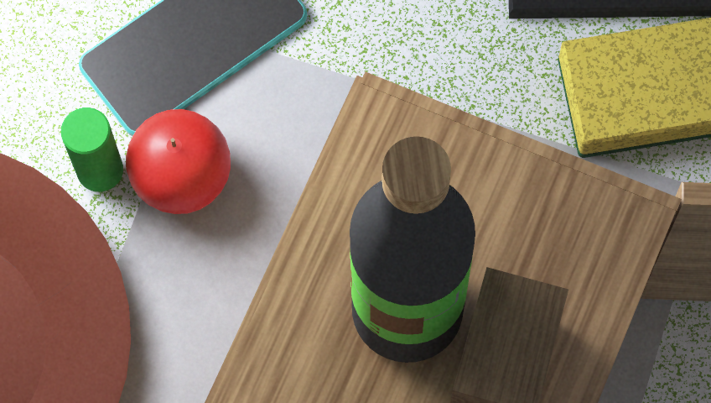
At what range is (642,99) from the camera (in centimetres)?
136.1

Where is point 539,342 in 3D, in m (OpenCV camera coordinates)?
(0.093, 0.071, 1.075)

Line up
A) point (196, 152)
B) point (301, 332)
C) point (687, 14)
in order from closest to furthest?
point (301, 332) < point (196, 152) < point (687, 14)

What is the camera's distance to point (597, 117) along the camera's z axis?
1.357 metres

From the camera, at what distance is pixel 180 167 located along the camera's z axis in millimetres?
1316

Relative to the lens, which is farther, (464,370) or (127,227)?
(127,227)

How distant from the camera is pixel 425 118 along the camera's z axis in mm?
1182

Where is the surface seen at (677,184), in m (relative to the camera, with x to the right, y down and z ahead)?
(0.207, -0.011, 1.373)

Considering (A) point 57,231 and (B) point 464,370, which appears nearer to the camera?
(B) point 464,370

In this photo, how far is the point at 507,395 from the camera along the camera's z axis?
1.066 m

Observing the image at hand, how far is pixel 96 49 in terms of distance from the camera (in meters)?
1.396

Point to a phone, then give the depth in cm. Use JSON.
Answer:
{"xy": [183, 52], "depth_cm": 139.5}

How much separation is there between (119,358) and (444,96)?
273 millimetres

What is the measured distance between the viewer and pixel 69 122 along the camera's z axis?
130.8 cm

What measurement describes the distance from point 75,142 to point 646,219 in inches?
14.24

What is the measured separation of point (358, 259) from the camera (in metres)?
1.012

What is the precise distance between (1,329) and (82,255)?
6.9 centimetres

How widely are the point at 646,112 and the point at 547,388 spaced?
28.5cm
